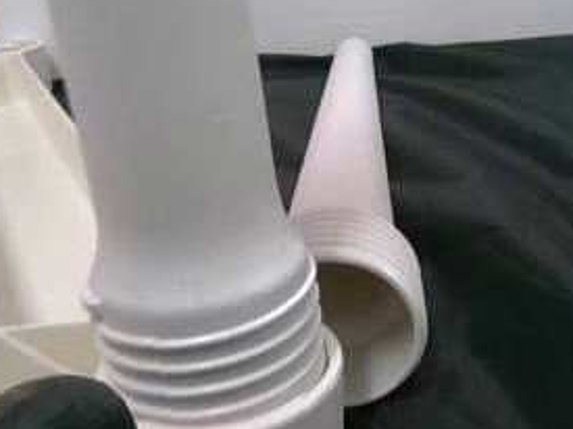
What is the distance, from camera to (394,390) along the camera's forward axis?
24.5 centimetres

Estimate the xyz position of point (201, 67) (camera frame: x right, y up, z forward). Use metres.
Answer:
(-0.016, 0.028, 0.169)

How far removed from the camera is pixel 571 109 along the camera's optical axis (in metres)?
0.500

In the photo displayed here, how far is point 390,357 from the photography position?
25.0 centimetres

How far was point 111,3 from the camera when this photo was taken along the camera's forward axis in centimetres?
16.3

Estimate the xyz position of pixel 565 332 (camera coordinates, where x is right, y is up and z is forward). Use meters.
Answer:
(0.090, -0.038, 0.269)

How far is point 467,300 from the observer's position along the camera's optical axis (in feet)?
0.971

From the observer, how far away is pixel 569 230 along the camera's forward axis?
1.133ft

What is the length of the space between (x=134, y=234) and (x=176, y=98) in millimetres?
31

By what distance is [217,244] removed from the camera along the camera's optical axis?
181mm

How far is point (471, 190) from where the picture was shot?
39.3cm

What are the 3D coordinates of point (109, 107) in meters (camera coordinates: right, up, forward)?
(-0.035, 0.021, 0.170)

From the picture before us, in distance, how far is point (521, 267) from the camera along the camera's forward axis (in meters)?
0.316

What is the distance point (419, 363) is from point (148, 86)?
5.31 inches
